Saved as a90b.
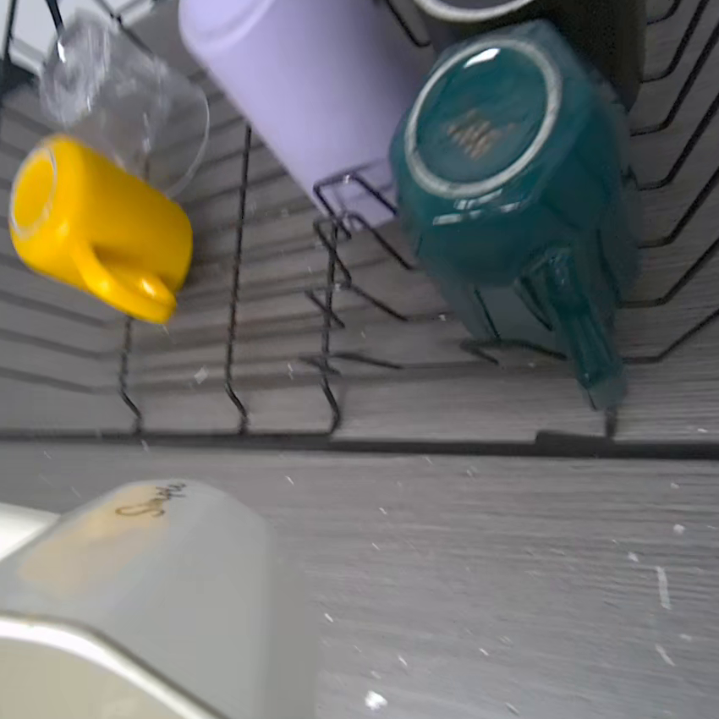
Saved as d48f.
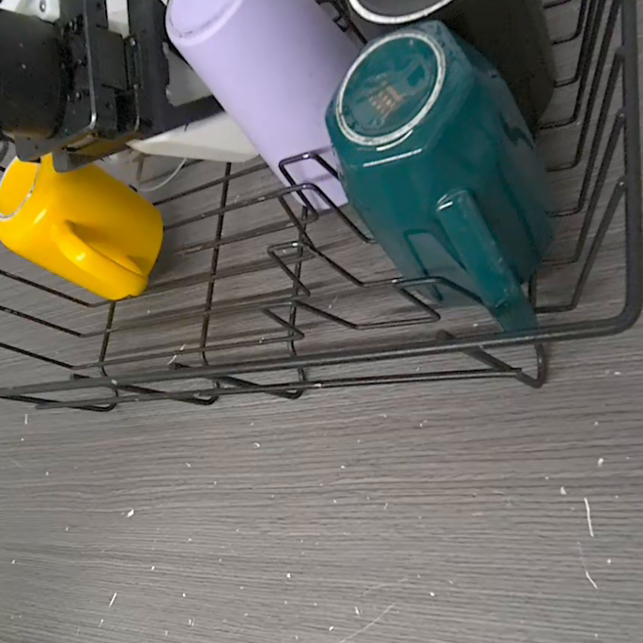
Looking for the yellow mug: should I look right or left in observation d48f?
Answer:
left
